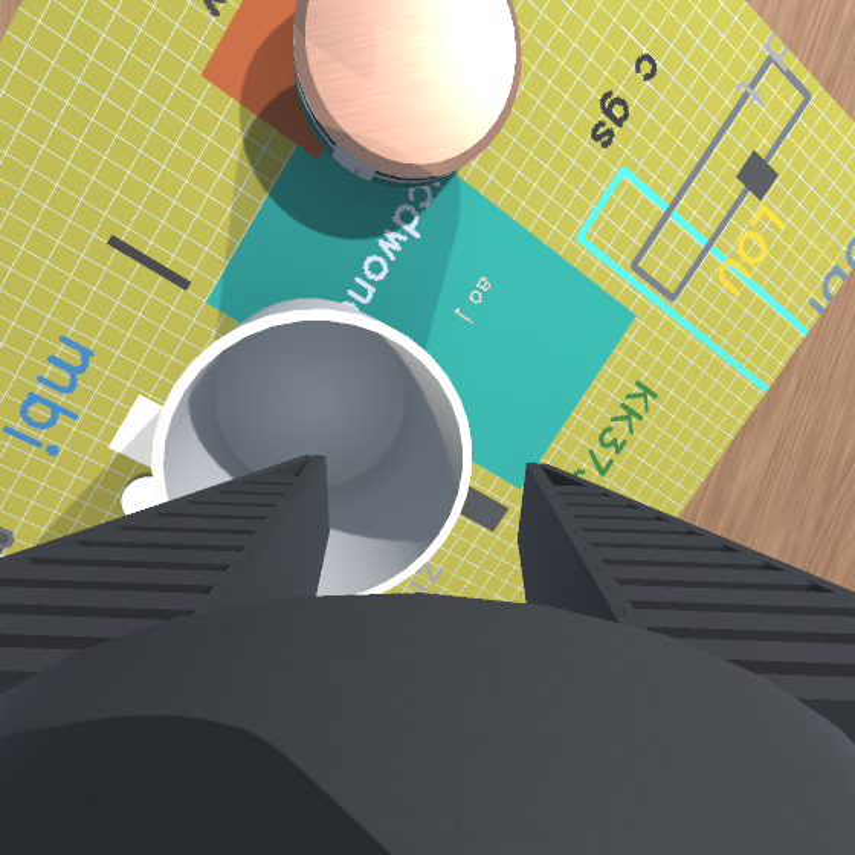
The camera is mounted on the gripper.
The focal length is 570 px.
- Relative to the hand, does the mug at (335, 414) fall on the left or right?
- left
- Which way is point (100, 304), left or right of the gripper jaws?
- left
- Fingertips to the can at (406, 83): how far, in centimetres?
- 17.4 cm
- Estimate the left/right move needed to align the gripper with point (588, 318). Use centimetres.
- 7.7 cm right
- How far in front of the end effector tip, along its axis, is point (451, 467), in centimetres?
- 7.7 cm
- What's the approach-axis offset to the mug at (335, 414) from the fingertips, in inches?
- 6.1 in
